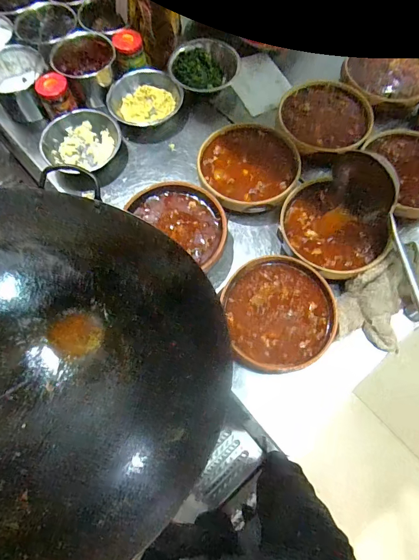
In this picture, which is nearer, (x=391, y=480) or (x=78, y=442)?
(x=78, y=442)

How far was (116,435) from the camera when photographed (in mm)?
483

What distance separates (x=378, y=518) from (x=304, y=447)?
309 mm

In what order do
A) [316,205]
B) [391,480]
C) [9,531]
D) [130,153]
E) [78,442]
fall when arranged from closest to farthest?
[9,531], [78,442], [316,205], [130,153], [391,480]

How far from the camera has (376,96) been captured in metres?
0.799

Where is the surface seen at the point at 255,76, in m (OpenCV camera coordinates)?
(0.109, -0.477, 0.863)

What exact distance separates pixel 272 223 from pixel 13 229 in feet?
1.535

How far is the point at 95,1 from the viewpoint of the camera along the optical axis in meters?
0.850

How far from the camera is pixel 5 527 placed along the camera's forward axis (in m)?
0.382

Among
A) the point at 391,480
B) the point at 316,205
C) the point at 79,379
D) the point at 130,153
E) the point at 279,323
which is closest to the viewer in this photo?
the point at 79,379

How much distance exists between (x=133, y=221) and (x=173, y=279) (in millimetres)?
118

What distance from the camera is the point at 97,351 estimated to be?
565 millimetres

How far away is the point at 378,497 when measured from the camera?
123.9 centimetres

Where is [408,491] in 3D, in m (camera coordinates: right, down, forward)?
(0.670, 0.711, 1.233)

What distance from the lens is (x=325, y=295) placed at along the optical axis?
634 mm

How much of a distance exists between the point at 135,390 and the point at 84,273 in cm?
21.3

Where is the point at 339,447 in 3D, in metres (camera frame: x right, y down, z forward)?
(0.458, 0.588, 1.294)

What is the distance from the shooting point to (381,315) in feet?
2.068

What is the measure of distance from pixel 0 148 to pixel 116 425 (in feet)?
5.623

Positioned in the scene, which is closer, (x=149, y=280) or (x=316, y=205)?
(x=149, y=280)

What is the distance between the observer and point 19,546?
367 mm

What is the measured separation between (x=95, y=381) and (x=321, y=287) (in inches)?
15.77

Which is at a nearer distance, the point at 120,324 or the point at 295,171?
the point at 120,324
